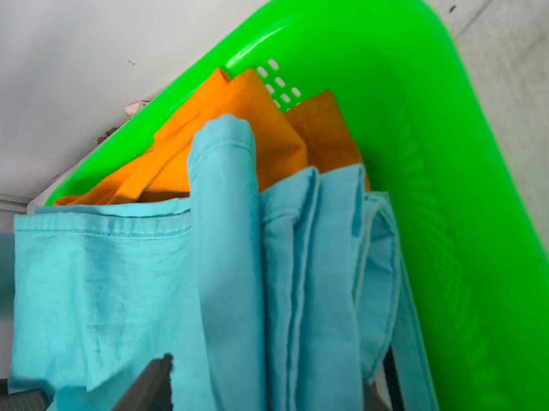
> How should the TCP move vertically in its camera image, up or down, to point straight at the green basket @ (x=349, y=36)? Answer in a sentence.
It's up.
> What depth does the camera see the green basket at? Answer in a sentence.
I'd say 0.135 meters.
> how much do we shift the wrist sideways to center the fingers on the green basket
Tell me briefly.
0.047 meters right, more or less.
